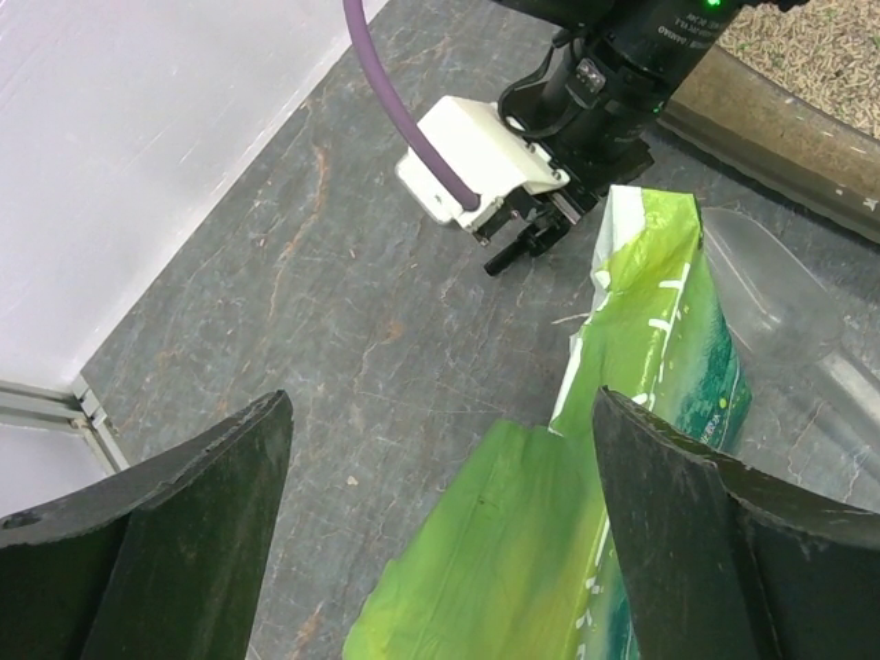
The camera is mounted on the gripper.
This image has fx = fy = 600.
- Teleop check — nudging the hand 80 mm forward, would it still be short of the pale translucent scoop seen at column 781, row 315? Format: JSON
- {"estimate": true}
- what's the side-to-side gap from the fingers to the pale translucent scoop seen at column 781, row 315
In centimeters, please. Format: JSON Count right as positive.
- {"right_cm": 22}
